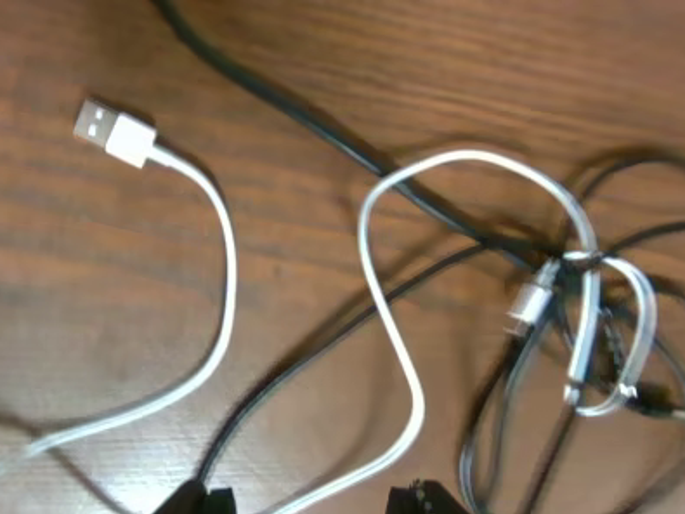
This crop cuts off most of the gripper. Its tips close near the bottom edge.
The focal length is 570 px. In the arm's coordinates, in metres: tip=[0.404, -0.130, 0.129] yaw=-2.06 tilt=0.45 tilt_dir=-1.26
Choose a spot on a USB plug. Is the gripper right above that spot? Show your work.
USB plug: at (115, 132)
Going straight down, the gripper lands at: (200, 351)
Gap right in the picture ~ -0.029 m
Gap up in the picture ~ 0.081 m
Picture right, in the arm's axes = (cos(yaw), sin(yaw)) = (cos(-2.06), sin(-2.06)) = (-0.470, -0.883)
Picture up, in the arm's axes = (-sin(yaw), cos(yaw)) = (0.883, -0.470)
Move = gap right * picture right + gap up * picture up = -0.029 * (-0.470, -0.883) + 0.081 * (0.883, -0.470) = (0.085, -0.012) m
Goal = tip + move = (0.404, -0.130) + (0.085, -0.012) = (0.489, -0.142) m
Distance to move = sqrt(0.085**2 + (-0.012)**2) = 0.086 m
Lined up (within 0.02 m)? 0.086 >= 0.02, so no
